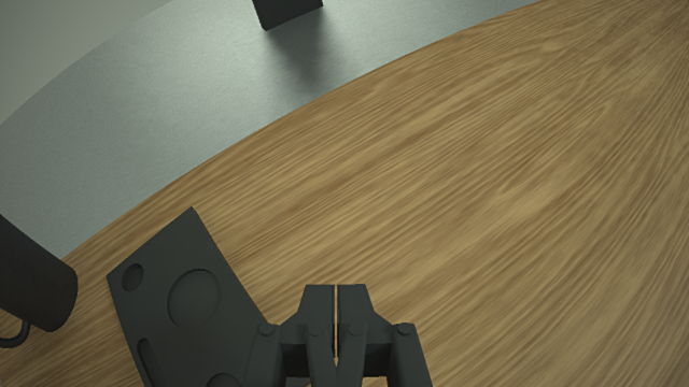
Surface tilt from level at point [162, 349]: 0°
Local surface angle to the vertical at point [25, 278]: 0°
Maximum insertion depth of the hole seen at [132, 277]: 8 millimeters
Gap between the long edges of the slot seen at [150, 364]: 14 millimeters
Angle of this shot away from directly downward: 38°
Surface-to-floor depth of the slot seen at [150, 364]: 5 millimeters
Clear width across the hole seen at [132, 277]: 27 millimeters
